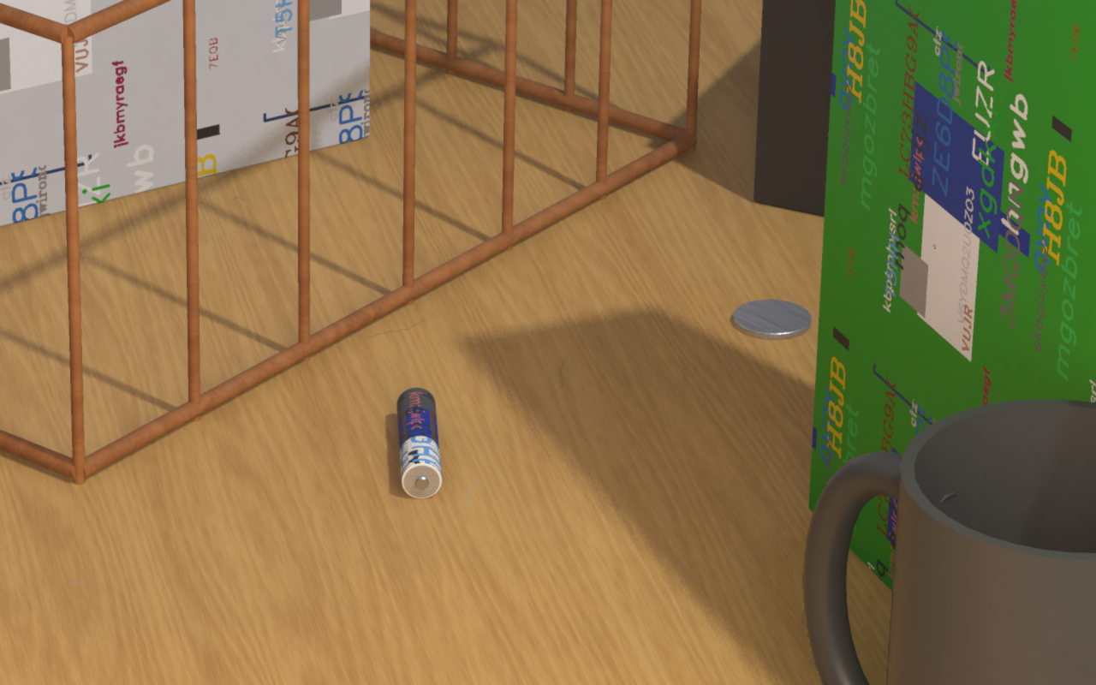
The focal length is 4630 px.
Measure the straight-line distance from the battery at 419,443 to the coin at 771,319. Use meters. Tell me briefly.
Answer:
Going straight from the battery at 419,443 to the coin at 771,319 covers 0.14 m.
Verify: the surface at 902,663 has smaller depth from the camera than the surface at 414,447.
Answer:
Yes.
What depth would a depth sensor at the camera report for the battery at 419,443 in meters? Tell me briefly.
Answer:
The distance between the lens and the battery at 419,443 is 1.21 m.
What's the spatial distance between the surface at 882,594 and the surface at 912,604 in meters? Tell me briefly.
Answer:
The distance from the surface at 882,594 to the surface at 912,604 is 0.18 m.
